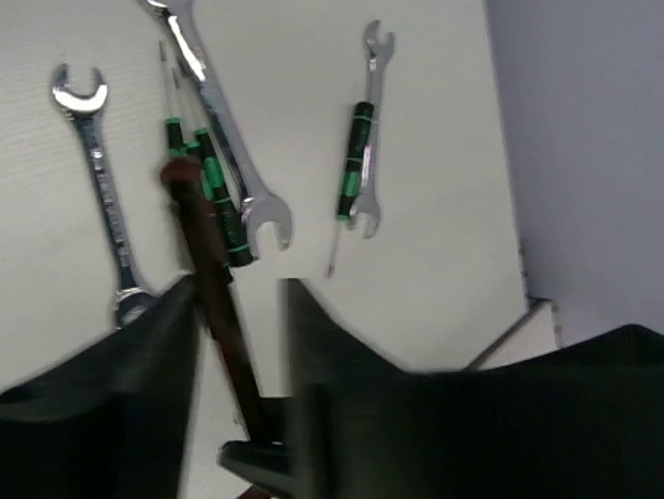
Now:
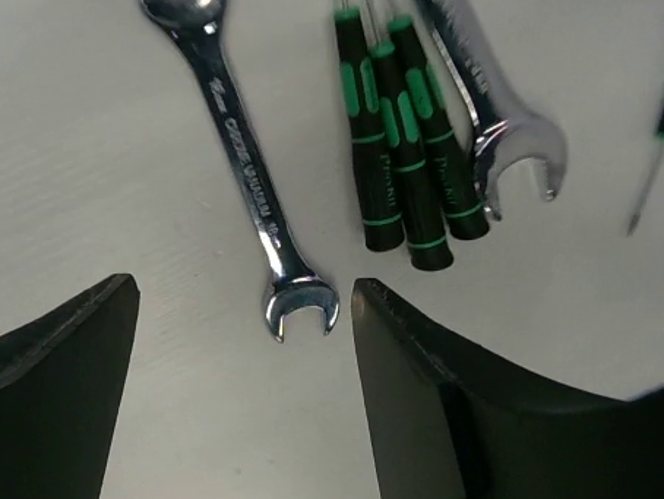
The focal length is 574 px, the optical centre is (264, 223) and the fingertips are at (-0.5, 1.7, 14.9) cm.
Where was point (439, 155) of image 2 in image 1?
[223, 211]
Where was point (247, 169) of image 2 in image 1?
[109, 208]
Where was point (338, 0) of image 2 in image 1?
[168, 113]
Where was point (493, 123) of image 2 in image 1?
[251, 197]
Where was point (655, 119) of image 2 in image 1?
[335, 207]
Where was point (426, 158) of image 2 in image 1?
[216, 211]
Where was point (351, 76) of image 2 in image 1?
[174, 156]
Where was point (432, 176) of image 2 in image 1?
[219, 223]
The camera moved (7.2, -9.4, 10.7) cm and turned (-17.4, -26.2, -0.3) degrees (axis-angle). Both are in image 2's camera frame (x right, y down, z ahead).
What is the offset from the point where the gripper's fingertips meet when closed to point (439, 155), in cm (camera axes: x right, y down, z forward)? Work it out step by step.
In image 1: (223, 211)
Lens distortion: small
With the camera's turn undone = (223, 211) rotated by (17.4, 26.2, 0.3) degrees = (506, 19)
Parallax in y = 19 - 155 = -136 px
Pixels from centre = 19 - 223 = -204 px
Depth = (focal length * move down - pixels from centre * move ahead) / parallax = (574 * (-9.4) - (-204) * 10.7) / (-136) = (-5395.6 - (-2182.8)) / (-136) = -3212.8 / (-136) = 23.6 cm
Right of the camera = (x - centre x) * depth / focal length = (439 - 264) * 23.6 / 574 = 7.2 cm
Down from the camera = (y - centre y) * depth / focal length = (155 - 223) * 23.6 / 574 = -2.8 cm
Offset = (right, down, depth) - fingertips = (7.2, -2.8, 23.6) - (-0.5, 1.7, 14.9) = (7.7, -4.5, 8.7) cm
If I closed now, would that point be between the fingertips? no
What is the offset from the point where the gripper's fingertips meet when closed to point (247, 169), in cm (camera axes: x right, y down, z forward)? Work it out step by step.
In image 1: (109, 208)
Lens distortion: small
With the camera's turn undone = (109, 208) rotated by (17.4, 26.2, 0.3) degrees = (378, 25)
Parallax in y = 25 - 169 = -144 px
Pixels from centre = 25 - 223 = -198 px
Depth = (focal length * move down - pixels from centre * move ahead) / parallax = (574 * (-9.4) - (-198) * 10.7) / (-144) = (-5395.6 - (-2118.6)) / (-144) = -3277 / (-144) = 22.8 cm
Right of the camera = (x - centre x) * depth / focal length = (247 - 264) * 22.8 / 574 = -0.7 cm
Down from the camera = (y - centre y) * depth / focal length = (169 - 223) * 22.8 / 574 = -2.1 cm
Offset = (right, down, depth) - fingertips = (-0.7, -2.1, 22.8) - (-0.5, 1.7, 14.9) = (-0.2, -3.8, 7.9) cm
If I closed now, would that point be between the fingertips? no
